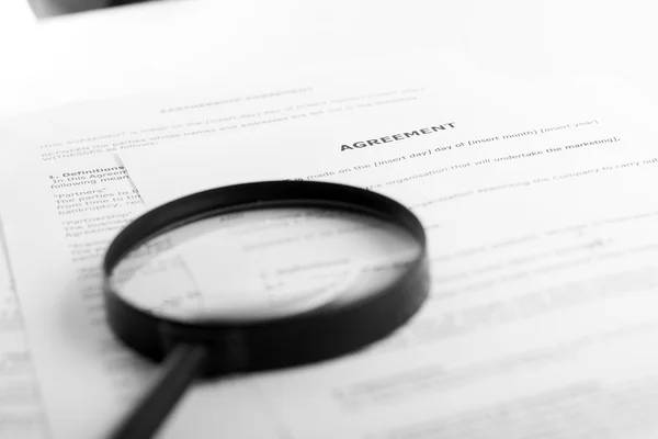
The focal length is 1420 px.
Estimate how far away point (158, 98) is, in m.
0.49
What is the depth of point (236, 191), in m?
0.38
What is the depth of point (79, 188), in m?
0.42
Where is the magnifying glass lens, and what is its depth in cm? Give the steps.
Position in the image: (263, 265)
Opposite edges: (110, 280), (419, 247)
Apparent span = sqrt((419 - 110)^2 + (280 - 247)^2) = 311 px
True span ≈ 7.8 cm
Depth = focal length * true span / apparent span = 1420 * 7.8 / 311 = 35.6 cm
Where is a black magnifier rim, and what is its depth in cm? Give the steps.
Position in the image: (281, 329)
Opposite edges: (103, 296), (428, 272)
Apparent span = sqrt((428 - 103)^2 + (296 - 272)^2) = 326 px
True span ≈ 7.5 cm
Depth = focal length * true span / apparent span = 1420 * 7.5 / 326 = 32.7 cm
